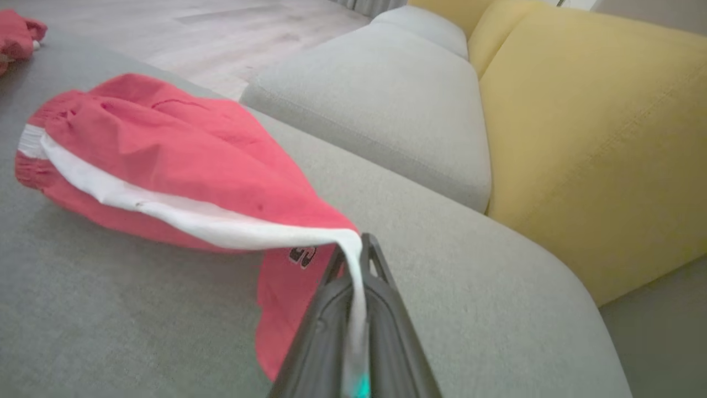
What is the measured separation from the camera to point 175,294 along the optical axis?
0.184 m

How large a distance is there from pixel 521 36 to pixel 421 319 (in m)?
1.232

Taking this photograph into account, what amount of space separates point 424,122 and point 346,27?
2.299m

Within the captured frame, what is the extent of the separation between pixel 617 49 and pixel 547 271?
41.8 cm

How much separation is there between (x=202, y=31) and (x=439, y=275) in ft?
5.832

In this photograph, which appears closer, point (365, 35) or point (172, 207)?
point (172, 207)

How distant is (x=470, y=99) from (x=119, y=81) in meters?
0.869

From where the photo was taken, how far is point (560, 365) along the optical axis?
26.0 cm

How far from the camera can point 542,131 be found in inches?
20.89

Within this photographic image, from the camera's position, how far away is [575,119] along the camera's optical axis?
0.450m

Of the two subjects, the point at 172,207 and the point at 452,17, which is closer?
the point at 172,207

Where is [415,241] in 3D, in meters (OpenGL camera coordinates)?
(0.068, -0.022, -0.300)

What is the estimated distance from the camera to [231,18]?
1662mm

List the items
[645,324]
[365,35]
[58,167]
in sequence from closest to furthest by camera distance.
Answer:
[58,167], [645,324], [365,35]

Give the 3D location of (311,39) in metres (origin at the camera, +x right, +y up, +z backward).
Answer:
(-0.291, 1.249, -1.852)

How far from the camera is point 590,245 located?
46.6cm

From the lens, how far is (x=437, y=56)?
3.410 ft

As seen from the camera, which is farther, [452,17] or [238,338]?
[452,17]

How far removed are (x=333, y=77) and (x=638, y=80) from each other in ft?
1.678

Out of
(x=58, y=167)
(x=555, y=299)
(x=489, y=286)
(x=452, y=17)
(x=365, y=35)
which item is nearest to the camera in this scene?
(x=58, y=167)

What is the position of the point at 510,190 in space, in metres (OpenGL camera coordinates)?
(0.313, 0.060, -0.542)

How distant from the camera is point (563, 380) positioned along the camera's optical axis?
24.9 centimetres

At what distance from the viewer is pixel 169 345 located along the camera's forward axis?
165 millimetres
